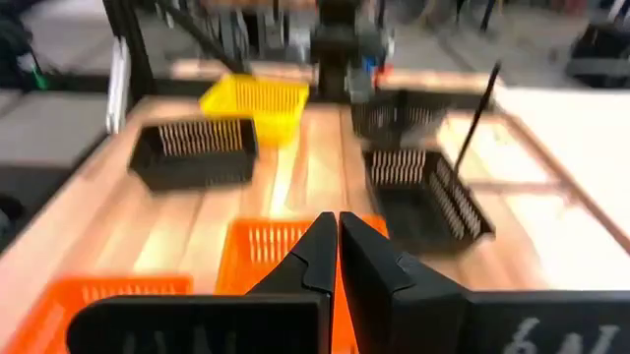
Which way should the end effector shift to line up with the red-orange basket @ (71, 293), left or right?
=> left
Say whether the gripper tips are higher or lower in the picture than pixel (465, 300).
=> higher
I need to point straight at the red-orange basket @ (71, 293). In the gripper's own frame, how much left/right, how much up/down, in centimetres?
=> left by 21.2, then down by 12.9
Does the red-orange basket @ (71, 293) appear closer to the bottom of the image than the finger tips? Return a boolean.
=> true
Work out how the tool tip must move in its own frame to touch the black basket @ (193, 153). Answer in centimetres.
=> left by 19.0, then down by 8.1, then forward by 36.9
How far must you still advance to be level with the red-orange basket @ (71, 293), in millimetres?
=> 119
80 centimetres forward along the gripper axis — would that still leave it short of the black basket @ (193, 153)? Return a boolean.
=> false
